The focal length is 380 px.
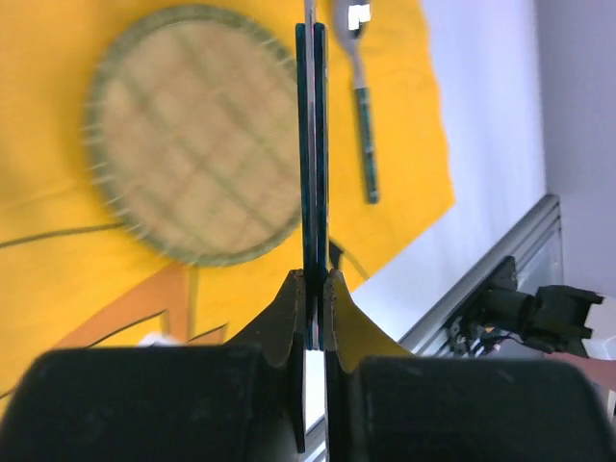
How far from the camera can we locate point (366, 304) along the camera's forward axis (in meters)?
0.417

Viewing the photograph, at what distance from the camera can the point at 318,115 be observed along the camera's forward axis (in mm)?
110

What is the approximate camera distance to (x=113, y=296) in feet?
0.819

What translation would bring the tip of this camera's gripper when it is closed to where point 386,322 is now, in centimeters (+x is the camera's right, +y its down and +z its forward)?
(8.6, 8.9, 29.7)

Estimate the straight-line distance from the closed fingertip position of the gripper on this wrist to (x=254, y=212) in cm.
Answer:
15.9

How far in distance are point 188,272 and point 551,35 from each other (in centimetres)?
68.2

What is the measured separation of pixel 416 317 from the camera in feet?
1.589

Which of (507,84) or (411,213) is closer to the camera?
(411,213)

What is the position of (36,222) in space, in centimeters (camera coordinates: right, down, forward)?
(-16.2, -0.5, 21.7)

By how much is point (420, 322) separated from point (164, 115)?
39.8 centimetres

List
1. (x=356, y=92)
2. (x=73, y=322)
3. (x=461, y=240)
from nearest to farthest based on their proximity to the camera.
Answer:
(x=73, y=322) < (x=356, y=92) < (x=461, y=240)

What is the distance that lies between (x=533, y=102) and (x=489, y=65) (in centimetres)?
16.1

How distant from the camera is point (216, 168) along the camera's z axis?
27.7 centimetres

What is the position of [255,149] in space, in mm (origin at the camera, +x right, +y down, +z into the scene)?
(-45, -64, 295)

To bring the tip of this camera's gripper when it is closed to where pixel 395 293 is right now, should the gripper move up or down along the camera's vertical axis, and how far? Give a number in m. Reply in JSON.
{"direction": "down", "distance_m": 0.054}

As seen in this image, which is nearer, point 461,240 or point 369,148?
point 369,148

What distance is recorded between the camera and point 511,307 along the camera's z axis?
0.530 m

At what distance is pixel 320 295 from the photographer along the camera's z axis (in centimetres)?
11.7

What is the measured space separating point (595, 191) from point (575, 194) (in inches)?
1.35

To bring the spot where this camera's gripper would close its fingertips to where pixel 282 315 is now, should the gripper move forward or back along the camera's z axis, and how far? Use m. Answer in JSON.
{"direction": "back", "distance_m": 0.053}

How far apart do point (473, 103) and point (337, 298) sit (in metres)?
0.475

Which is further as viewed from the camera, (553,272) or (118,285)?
(553,272)

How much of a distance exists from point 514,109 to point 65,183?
0.597 metres

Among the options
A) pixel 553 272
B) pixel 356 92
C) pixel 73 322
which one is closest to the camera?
pixel 73 322

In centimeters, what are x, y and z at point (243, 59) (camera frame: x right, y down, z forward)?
(-5.1, -12.6, 27.3)

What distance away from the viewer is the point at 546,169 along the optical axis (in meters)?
0.721

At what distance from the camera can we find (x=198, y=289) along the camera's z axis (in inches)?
11.31
